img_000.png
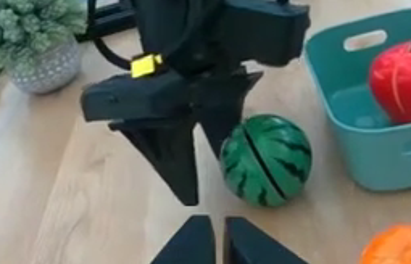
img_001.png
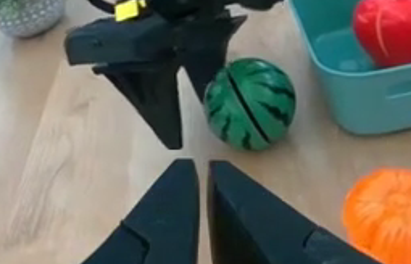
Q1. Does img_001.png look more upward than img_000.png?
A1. no

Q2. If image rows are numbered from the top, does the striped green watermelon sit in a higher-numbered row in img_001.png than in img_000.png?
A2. no

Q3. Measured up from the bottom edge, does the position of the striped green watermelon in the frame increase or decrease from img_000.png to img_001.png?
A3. increase

